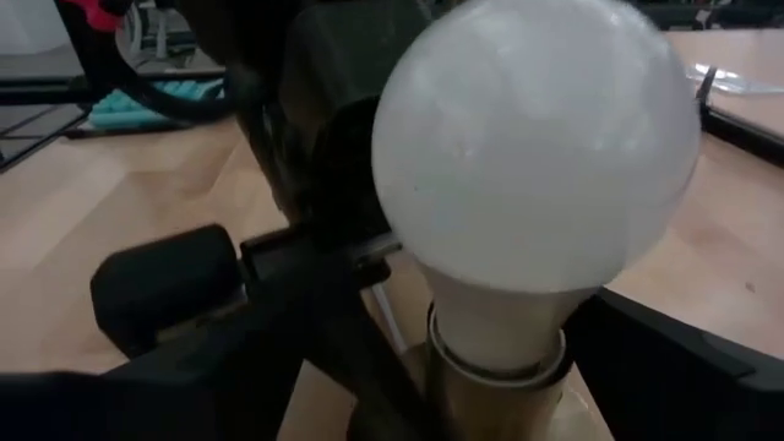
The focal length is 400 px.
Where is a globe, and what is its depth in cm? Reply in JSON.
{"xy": [539, 159], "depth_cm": 5.9}
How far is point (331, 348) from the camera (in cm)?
12.9
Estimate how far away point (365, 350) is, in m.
0.127
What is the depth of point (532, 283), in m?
0.067
